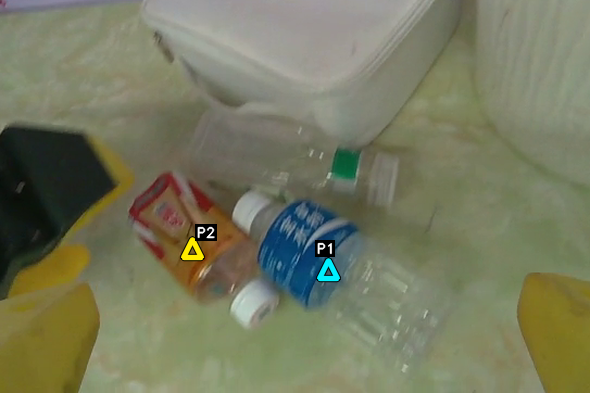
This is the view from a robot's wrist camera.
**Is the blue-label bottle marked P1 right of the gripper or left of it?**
right

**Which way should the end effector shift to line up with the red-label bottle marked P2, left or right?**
left

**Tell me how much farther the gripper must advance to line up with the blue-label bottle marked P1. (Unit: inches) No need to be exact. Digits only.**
5

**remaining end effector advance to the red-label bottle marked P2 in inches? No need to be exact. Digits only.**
6

